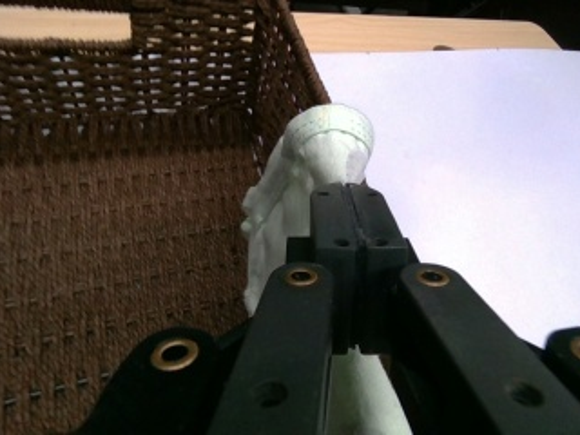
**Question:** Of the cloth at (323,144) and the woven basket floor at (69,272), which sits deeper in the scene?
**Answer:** woven basket floor

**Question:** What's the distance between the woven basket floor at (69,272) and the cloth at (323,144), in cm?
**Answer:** 18.3

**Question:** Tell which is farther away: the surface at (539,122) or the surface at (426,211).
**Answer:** surface at (539,122)

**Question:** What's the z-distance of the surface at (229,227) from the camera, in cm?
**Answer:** 27.9

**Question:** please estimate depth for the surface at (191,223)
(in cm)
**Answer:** 27.6

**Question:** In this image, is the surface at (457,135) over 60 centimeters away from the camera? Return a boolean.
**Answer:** False

